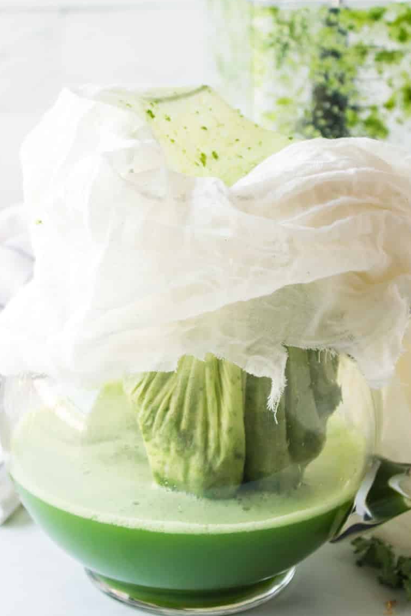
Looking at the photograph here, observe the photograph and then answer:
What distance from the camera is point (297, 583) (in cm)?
56

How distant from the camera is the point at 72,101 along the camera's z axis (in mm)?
453

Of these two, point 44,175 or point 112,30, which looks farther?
point 112,30

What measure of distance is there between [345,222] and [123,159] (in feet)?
0.32

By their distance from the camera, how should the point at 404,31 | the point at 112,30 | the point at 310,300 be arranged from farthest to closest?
the point at 112,30 → the point at 404,31 → the point at 310,300

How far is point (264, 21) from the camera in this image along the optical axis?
76cm

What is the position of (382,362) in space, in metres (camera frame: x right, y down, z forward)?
(0.08, 0.02, 0.44)

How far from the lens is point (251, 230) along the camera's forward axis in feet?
1.36

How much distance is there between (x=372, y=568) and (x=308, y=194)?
24 cm

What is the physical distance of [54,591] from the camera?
0.56 meters

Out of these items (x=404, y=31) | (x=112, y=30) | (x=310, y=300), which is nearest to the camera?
(x=310, y=300)

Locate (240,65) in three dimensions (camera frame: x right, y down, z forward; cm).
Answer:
(3, -20, 81)

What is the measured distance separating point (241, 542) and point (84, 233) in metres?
0.16

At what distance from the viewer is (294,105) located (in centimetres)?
79

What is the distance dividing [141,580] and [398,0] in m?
0.49

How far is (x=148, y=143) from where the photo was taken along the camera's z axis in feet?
1.39

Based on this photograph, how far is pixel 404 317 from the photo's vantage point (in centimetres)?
44

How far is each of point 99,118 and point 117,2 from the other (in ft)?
2.92

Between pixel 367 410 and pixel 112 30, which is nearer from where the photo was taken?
pixel 367 410

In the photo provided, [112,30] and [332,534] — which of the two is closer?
[332,534]

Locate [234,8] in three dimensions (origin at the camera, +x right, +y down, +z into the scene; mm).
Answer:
(24, -243, 817)

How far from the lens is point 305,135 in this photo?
0.80 meters

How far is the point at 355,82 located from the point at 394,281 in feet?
1.23
